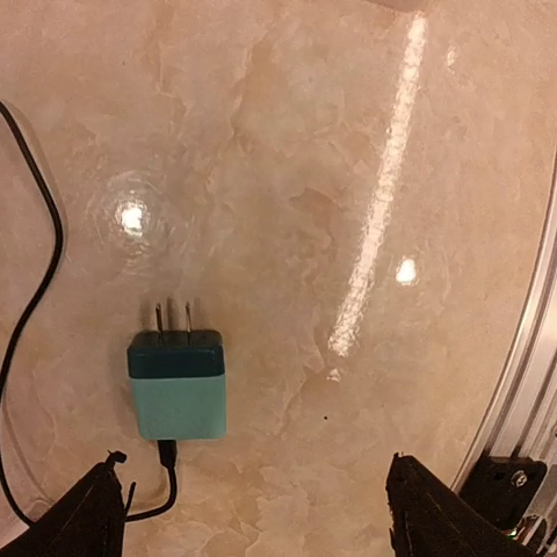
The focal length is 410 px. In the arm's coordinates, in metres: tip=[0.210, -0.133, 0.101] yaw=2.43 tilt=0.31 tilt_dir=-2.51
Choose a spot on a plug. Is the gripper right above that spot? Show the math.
Plug: at (176, 366)
Spot straight below the gripper: (237, 354)
Offset right in the image ≈ -0.026 m
Offset up in the image ≈ 0.004 m
Image right, in the arm's axes = (cos(yaw), sin(yaw)) = (cos(2.43), sin(2.43)) = (-0.757, 0.653)
Image up, in the arm's axes = (-sin(yaw), cos(yaw)) = (-0.653, -0.757)
Move = offset right · image right + offset up · image up = -0.026 · (-0.757, 0.653) + 0.004 · (-0.653, -0.757) = (0.017, -0.020) m
Target = tip + move = (0.210, -0.133) + (0.017, -0.020) = (0.227, -0.153) m
Distance to move = √(0.017² + (-0.020)²) = 0.026 m
Lined up (within 0.02 m)? 0.026 ≥ 0.02, so no
